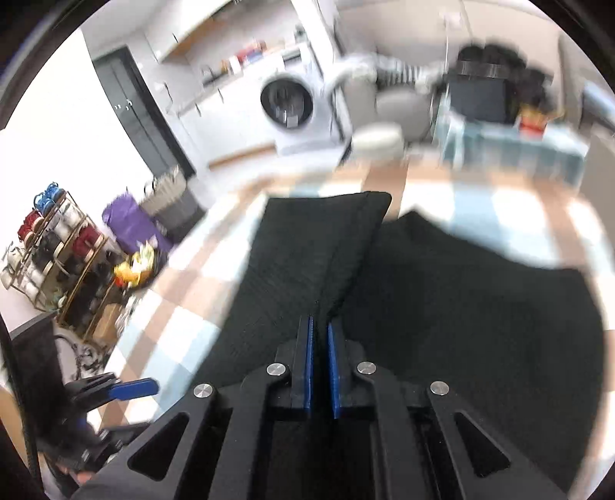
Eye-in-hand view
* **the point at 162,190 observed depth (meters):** 1.2
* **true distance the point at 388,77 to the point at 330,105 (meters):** 0.6
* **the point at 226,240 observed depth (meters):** 0.4
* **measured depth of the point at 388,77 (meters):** 1.2
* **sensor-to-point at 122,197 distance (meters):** 1.2
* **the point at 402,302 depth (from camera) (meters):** 0.2
